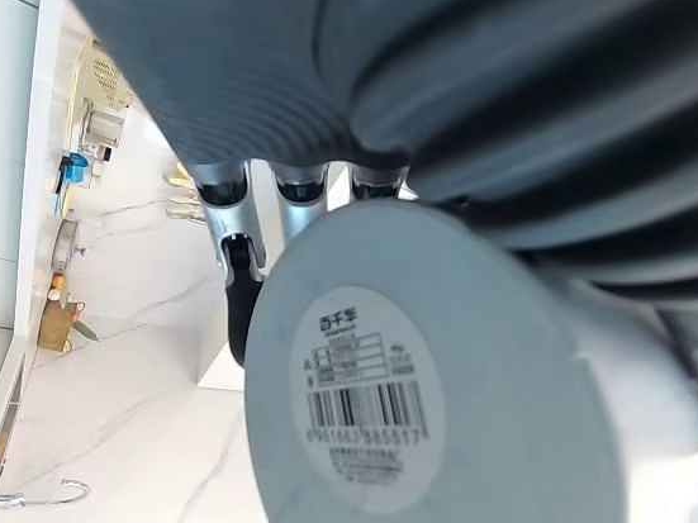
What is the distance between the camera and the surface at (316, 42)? 6.2 cm
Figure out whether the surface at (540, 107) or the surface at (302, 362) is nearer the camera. the surface at (540, 107)
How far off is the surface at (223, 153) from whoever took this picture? 8.8 cm
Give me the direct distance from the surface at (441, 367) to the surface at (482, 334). 1.1 cm
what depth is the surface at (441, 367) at 7.0 cm
